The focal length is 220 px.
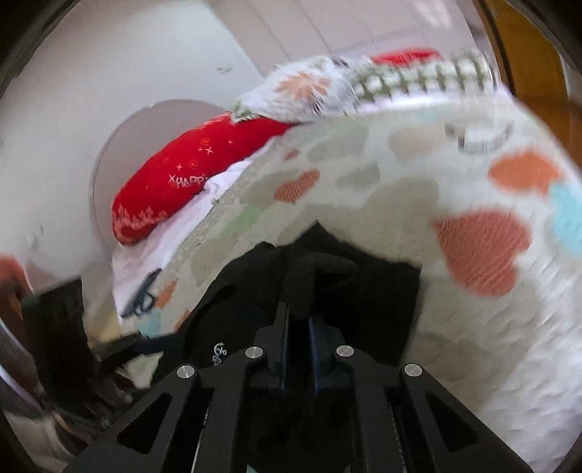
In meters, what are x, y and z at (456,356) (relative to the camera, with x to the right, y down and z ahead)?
(0.104, 0.069, 0.106)

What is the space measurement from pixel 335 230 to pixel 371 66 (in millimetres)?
563

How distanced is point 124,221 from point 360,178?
96.2 cm

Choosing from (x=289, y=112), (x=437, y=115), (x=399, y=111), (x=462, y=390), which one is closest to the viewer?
(x=462, y=390)

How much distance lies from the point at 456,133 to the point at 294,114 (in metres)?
0.501

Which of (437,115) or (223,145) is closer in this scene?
(437,115)

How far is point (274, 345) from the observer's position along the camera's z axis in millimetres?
78

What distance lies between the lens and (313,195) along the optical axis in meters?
0.324

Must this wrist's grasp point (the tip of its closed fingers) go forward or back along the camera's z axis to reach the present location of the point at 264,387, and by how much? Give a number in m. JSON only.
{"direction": "back", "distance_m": 0.070}

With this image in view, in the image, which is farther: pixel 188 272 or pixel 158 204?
pixel 158 204

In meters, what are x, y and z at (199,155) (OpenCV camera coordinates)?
(-0.348, -0.343, 0.704)

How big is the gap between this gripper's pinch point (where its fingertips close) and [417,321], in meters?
0.087

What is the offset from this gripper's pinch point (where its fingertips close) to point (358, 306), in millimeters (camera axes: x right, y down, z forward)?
(38, -2, 5)

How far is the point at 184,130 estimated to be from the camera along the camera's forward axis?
4.802ft

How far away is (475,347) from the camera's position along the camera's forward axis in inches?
3.99

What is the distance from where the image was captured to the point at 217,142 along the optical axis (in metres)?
0.698

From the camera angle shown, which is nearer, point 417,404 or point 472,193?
point 417,404

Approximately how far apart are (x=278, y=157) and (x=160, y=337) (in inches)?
17.97

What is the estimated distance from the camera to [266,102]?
1.968 ft

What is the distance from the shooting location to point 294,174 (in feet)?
1.349

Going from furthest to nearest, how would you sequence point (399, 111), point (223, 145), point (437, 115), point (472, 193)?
1. point (223, 145)
2. point (399, 111)
3. point (437, 115)
4. point (472, 193)

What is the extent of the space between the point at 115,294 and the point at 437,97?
1043 mm

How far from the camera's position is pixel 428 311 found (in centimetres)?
13.7

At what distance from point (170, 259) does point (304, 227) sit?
0.376 meters

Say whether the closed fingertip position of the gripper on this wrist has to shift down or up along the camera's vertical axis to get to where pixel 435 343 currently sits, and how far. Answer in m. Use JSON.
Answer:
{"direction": "down", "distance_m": 0.026}

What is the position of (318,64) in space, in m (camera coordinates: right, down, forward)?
(0.078, -0.665, 0.597)

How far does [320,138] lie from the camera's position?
454 millimetres
